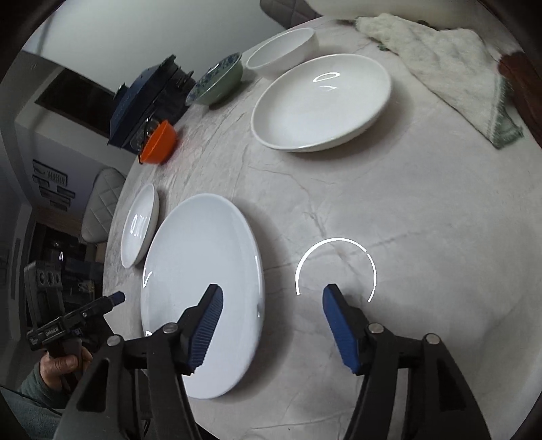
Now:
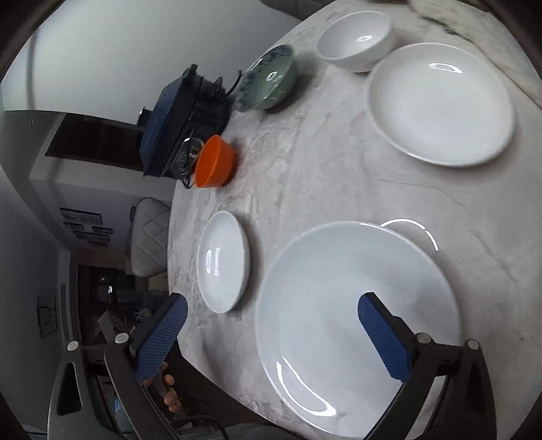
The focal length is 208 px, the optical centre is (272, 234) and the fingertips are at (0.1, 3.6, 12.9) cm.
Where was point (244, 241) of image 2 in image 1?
[154, 210]
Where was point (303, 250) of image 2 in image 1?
[178, 215]
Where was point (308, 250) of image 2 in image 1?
[181, 214]
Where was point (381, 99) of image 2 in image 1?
[274, 102]
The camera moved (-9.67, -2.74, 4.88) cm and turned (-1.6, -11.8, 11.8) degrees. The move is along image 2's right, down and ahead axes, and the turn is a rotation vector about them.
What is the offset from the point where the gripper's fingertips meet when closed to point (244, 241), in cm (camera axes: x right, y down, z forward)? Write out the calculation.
Match in image 1: (154, 210)
Lens distortion: too large to triangulate
Depth by eye ≈ 29.7 cm
Right of the camera = (x − centre x) × depth / focal length = (244 − 272) × 29.7 / 208 = -4.0 cm
Down from the camera = (y − centre y) × depth / focal length = (241 − 234) × 29.7 / 208 = 1.0 cm
Offset = (right, down, depth) − fingertips = (-4.0, 1.0, 29.7) − (0.1, 3.6, 12.9) = (-4.1, -2.6, 16.8) cm
Is that point where the fingertips would close? no
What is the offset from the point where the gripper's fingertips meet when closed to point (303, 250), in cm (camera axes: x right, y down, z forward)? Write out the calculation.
Match in image 1: (178, 215)
Lens distortion: too large to triangulate
Depth by eye ≈ 20.5 cm
Right of the camera = (x − centre x) × depth / focal length = (303 − 272) × 20.5 / 208 = 3.1 cm
Down from the camera = (y − centre y) × depth / focal length = (250 − 234) × 20.5 / 208 = 1.6 cm
Offset = (right, down, depth) − fingertips = (3.1, 1.6, 20.5) − (0.1, 3.6, 12.9) = (3.0, -2.0, 7.6) cm
Is that point where the fingertips would close? no
